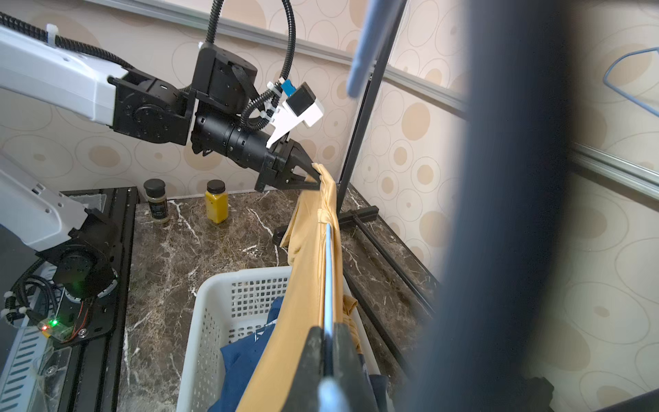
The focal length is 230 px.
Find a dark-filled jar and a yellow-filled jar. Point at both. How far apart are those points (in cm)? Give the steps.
Dark-filled jar: at (155, 201), depth: about 54.4 cm
Yellow-filled jar: at (216, 203), depth: about 59.1 cm
Offset across the image: about 12.2 cm
Depth offset = 59.1 - 54.4 = 4.7 cm
Distance = sqrt(offset across the image^2 + depth offset^2) = sqrt(12.2^2 + 4.7^2) = 13.1 cm
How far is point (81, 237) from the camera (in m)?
0.343
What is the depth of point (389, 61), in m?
0.767
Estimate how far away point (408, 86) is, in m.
0.693
